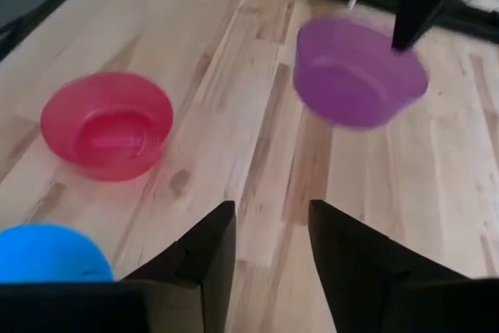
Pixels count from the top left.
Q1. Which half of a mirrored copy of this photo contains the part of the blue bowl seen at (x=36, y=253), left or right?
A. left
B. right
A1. B. right

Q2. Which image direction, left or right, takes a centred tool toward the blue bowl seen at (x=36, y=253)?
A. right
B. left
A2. B. left

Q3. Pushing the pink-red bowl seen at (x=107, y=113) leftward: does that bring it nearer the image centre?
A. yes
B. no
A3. B. no

